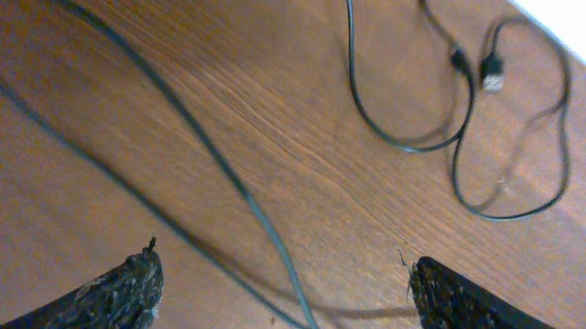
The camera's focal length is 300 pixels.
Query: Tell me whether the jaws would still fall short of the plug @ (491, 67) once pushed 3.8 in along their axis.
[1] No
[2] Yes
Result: 2
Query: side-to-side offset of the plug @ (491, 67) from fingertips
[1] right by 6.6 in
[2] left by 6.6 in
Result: 1
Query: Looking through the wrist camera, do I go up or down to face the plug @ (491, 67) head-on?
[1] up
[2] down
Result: 1
